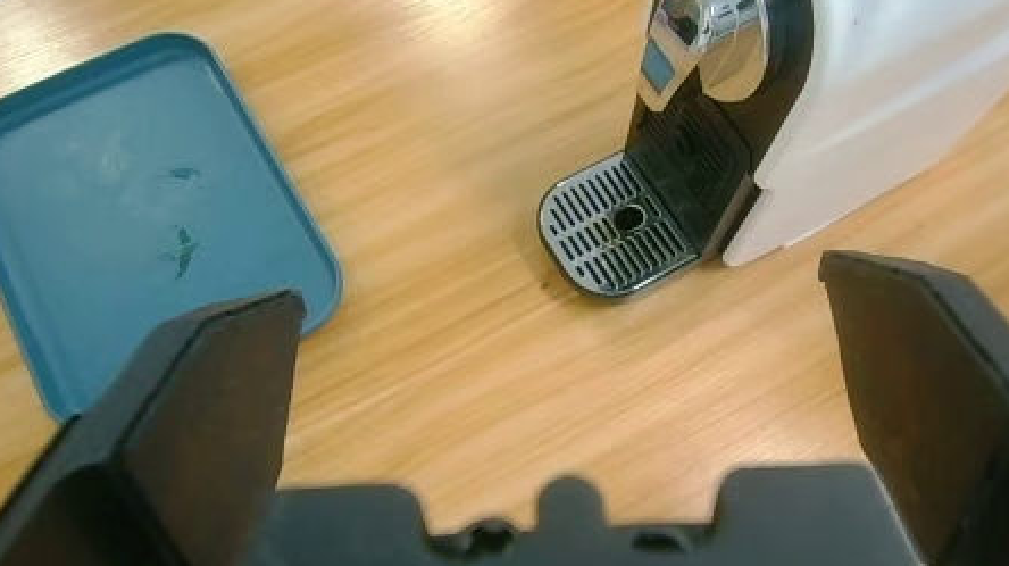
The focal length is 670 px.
Of the perforated drip tray seen at (612,235) and the white coffee machine seen at (853,1), the more distant from the viewpoint is the perforated drip tray.
The camera sees the blue tray seen at (132,201) at a depth of 41 centimeters.
The perforated drip tray seen at (612,235) measures 7 centimeters across.
